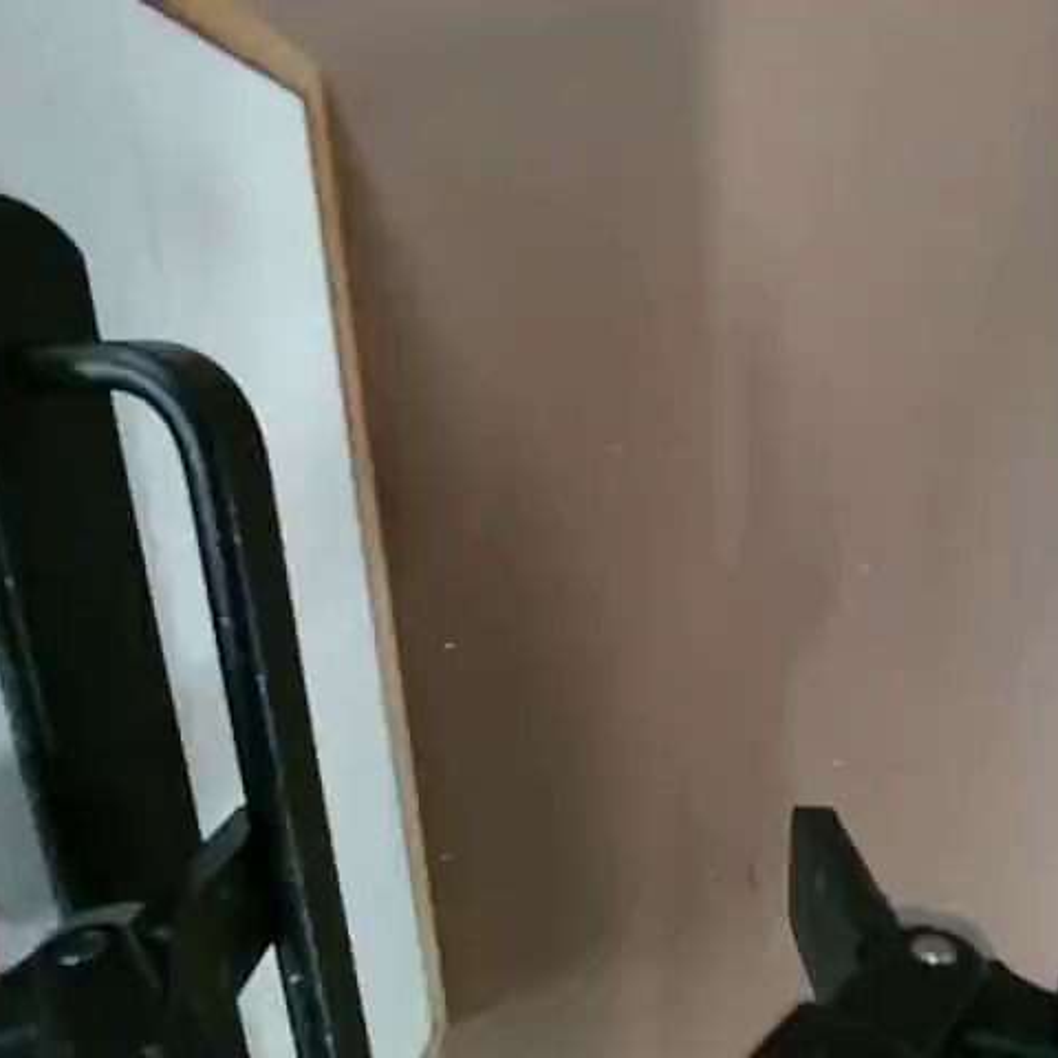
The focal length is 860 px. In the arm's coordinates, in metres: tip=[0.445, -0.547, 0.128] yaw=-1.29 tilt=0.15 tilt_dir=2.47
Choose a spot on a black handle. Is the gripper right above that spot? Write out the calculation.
Black handle: pixel (232, 508)
Where the gripper would land: (617, 616)
Error right in the picture ≈ -0.035 m
Error up in the picture ≈ 0.062 m
Picture right, in the arm's axes = (cos(yaw), sin(yaw)) = (cos(-1.29), sin(-1.29)) = (0.277, -0.961)
Picture up, in the arm's axes = (-sin(yaw), cos(yaw)) = (0.961, 0.277)
Move = error right × picture right + error up × picture up = -0.035 × (0.277, -0.961) + 0.062 × (0.961, 0.277) = (0.050, 0.051) m
New position = tip + move = (0.445, -0.547) + (0.050, 0.051) = (0.495, -0.496) m
Distance to move = √(0.050² + 0.051²) = 0.071 m
Lined up (within 0.02 m)? 0.071 ≥ 0.02, so no
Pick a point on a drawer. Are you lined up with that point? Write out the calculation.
Drawer: pixel (166, 91)
Where the gripper would land: (617, 616)
Error right in the picture ≈ -0.085 m
Error up in the picture ≈ 0.138 m
Picture right, in the arm's axes = (cos(yaw), sin(yaw)) = (cos(-1.29), sin(-1.29)) = (0.277, -0.961)
Picture up, in the arm's axes = (-sin(yaw), cos(yaw)) = (0.961, 0.277)
Move = error right × picture right + error up × picture up = -0.085 × (0.277, -0.961) + 0.138 × (0.961, 0.277) = (0.109, 0.120) m
New position = tip + move = (0.445, -0.547) + (0.109, 0.120) = (0.554, -0.427) m
Distance to move = √(0.109² + 0.120²) = 0.162 m
Lined up (within 0.02 m)? 0.162 ≥ 0.02, so no
